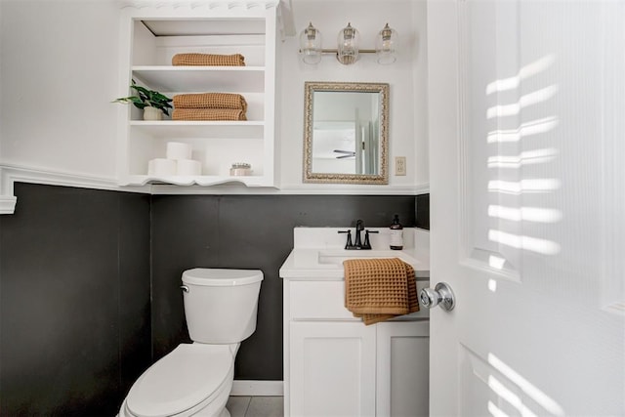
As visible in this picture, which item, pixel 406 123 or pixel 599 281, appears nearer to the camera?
pixel 599 281

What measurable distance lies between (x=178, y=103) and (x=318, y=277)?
3.71ft

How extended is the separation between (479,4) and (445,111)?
20cm

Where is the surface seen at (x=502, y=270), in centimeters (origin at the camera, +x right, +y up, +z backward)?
(34, -11, -52)

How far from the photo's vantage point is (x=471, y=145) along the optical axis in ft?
1.96

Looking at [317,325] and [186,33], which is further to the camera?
[186,33]

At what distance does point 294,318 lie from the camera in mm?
1212

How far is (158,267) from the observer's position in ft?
5.74

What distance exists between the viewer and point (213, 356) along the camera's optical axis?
136 centimetres

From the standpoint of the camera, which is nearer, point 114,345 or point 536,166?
point 536,166

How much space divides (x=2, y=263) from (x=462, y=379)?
51.7 inches

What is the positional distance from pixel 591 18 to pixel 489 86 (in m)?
0.18

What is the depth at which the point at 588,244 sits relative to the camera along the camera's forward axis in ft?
1.21

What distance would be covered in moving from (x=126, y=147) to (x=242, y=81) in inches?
26.6

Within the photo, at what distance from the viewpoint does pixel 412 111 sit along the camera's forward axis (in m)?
1.74

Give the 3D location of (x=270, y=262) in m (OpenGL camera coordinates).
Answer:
(-0.25, -0.32, -1.74)

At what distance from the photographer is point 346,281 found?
1.18m

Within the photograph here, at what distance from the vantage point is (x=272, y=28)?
4.76 feet

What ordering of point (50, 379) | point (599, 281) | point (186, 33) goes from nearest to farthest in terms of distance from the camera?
1. point (599, 281)
2. point (50, 379)
3. point (186, 33)

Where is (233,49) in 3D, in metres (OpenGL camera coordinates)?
(-0.46, 0.93, -1.70)

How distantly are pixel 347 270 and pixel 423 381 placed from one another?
56 cm

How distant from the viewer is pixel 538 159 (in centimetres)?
44

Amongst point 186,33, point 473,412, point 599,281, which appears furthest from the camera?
point 186,33
